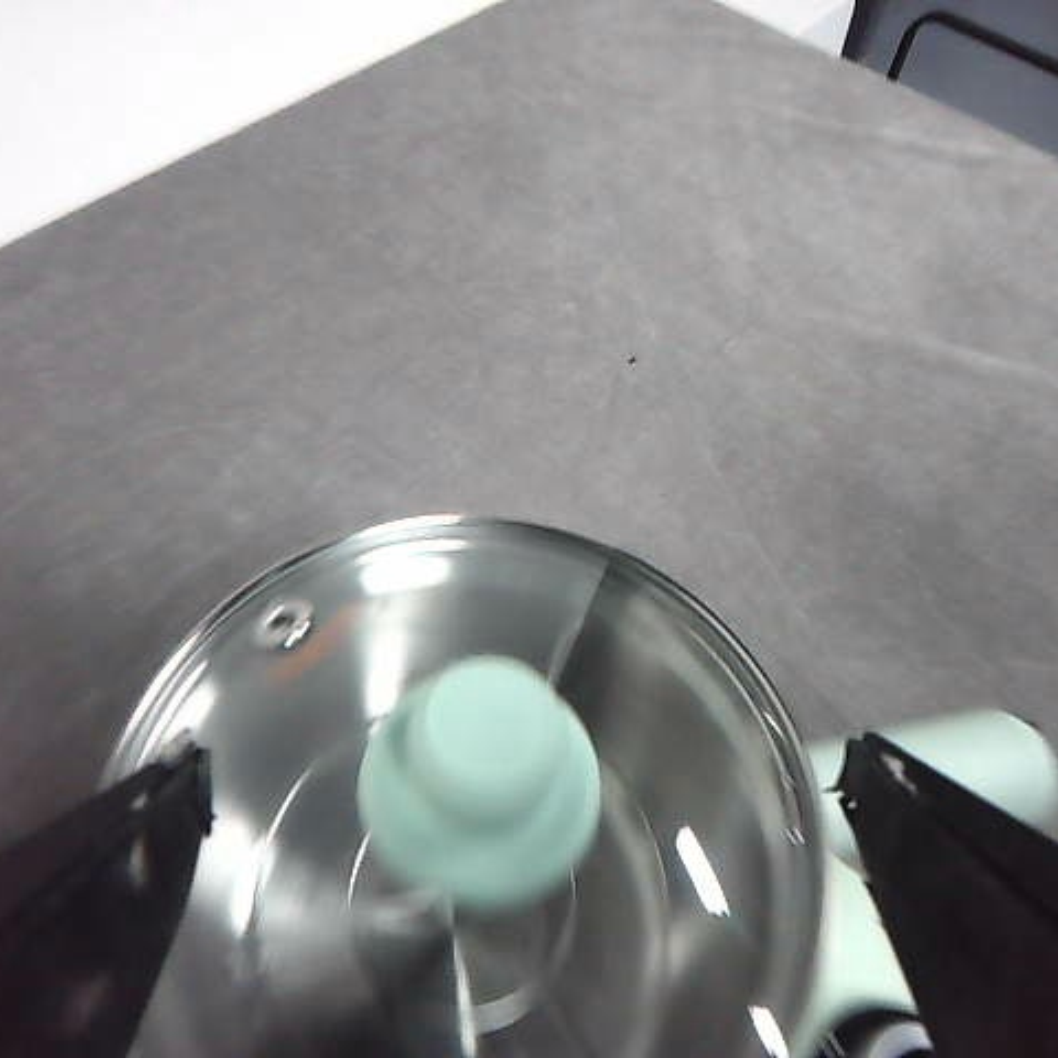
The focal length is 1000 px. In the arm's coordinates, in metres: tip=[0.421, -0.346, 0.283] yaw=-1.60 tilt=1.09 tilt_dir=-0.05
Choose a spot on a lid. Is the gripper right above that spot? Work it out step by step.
Lid: pixel (472, 772)
Spot straight below the gripper: (509, 1035)
Offset right in the image: about -0.009 m
Offset up in the image: about 0.031 m
Image right, in the arm's axes = (cos(yaw), sin(yaw)) = (cos(-1.60), sin(-1.60)) = (-0.029, -1.000)
Image up, in the arm's axes = (-sin(yaw), cos(yaw)) = (1.000, -0.029)
Move = offset right * image right + offset up * image up = -0.009 * (-0.029, -1.000) + 0.031 * (1.000, -0.029) = (0.031, 0.008) m
Goal = tip + move = (0.421, -0.346) + (0.031, 0.008) = (0.452, -0.338) m
Length of the move = sqrt(0.031^2 + 0.008^2) = 0.032 m
Lined up (within 0.02 m)? 0.032 >= 0.02, so no
